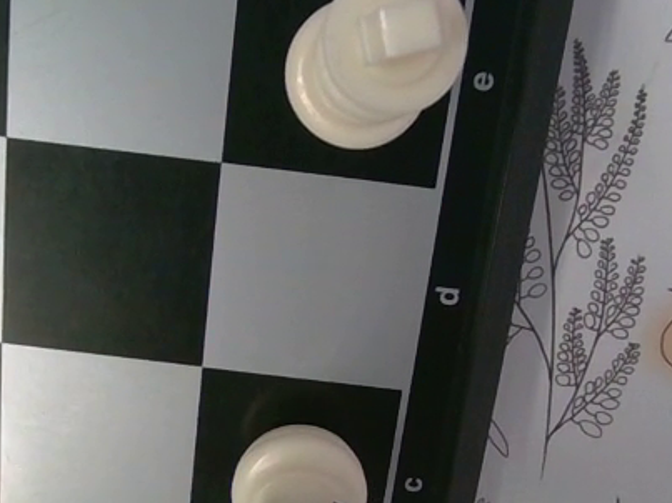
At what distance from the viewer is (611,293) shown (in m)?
0.129

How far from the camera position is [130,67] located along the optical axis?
0.103 metres

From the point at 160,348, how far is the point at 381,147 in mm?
45

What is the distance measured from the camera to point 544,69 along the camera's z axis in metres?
0.106

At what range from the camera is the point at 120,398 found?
0.111 m

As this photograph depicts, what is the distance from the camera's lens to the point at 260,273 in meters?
0.109

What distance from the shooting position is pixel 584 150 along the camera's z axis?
0.125 meters

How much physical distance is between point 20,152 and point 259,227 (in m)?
0.037

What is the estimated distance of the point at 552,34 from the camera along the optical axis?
105 mm

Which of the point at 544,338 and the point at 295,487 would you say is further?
the point at 544,338

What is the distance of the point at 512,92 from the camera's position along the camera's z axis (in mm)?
106

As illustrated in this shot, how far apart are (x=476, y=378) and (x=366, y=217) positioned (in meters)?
0.031

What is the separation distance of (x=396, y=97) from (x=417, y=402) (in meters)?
0.060

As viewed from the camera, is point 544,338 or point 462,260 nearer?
point 462,260

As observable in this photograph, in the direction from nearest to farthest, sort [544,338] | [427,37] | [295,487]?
[427,37]
[295,487]
[544,338]

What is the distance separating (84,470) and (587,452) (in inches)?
3.58

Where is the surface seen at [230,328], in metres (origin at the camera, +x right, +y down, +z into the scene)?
(-0.016, 0.012, 0.110)

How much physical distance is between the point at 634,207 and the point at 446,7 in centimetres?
7.6

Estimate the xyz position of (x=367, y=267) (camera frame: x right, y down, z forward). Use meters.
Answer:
(0.005, 0.003, 0.109)

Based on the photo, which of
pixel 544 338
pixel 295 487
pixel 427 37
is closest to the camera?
pixel 427 37

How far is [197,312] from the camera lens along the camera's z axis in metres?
0.109

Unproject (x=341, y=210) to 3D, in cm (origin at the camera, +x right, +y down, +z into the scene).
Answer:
(0.1, -0.6, 10.8)

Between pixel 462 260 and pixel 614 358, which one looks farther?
pixel 614 358
